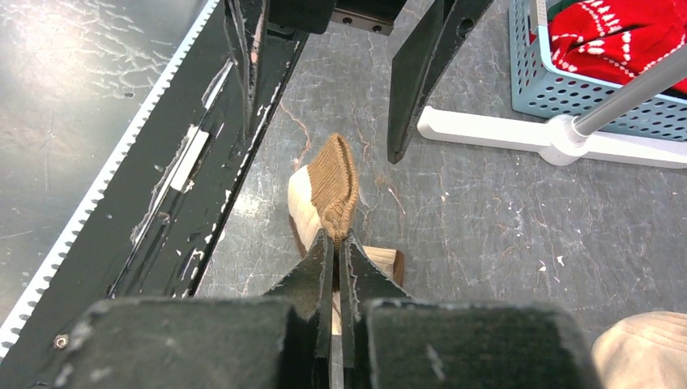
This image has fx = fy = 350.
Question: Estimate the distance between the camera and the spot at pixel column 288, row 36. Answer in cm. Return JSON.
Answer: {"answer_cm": 43.5}

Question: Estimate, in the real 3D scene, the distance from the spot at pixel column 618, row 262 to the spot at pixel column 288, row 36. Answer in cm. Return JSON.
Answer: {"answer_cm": 46.6}

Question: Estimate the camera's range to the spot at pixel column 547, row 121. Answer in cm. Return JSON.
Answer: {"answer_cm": 41.9}

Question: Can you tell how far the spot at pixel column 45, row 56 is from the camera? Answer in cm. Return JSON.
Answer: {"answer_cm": 38.0}

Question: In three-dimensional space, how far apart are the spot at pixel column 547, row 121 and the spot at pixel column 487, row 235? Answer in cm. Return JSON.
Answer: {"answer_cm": 16.6}

